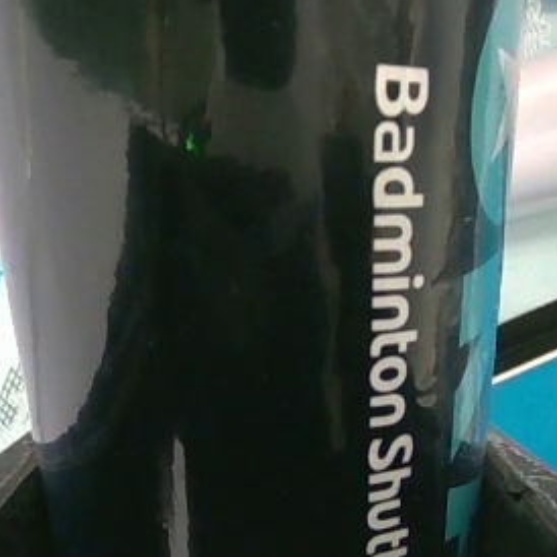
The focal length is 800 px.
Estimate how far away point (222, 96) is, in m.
0.07
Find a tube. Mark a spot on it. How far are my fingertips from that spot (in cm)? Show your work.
Where the fingertips would meet: pixel (273, 425), depth ≈ 14.9 cm
Tube: pixel (238, 41), depth ≈ 6.9 cm
Forward = object depth - fingertip depth = 6.9 - 14.9 = -8.0 cm
Right of the fingertips ≈ -0.2 cm
Down from the fingertips ≈ -4.3 cm
Total distance = √(forward² + right² + down²) = √((-8.0)² + (-0.2)² + (-4.3)²) = 9.1 cm
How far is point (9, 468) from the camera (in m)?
0.11
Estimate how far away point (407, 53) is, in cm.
7.2
